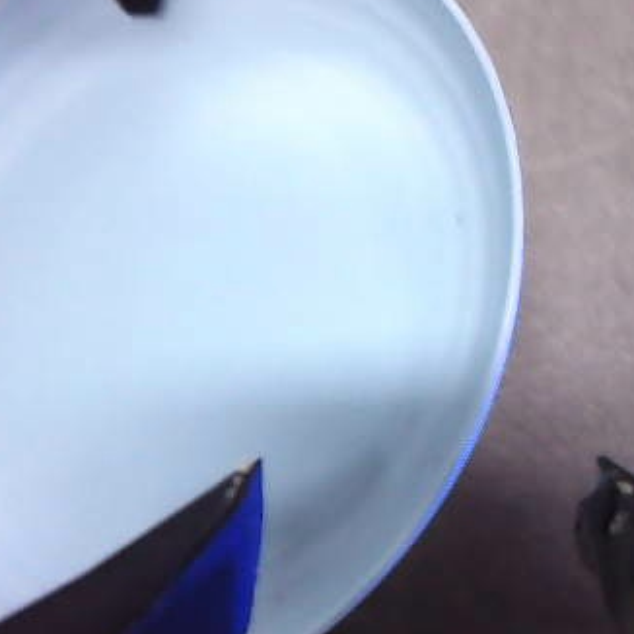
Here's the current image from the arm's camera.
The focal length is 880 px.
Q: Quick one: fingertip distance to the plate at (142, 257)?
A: 0.141 meters away.
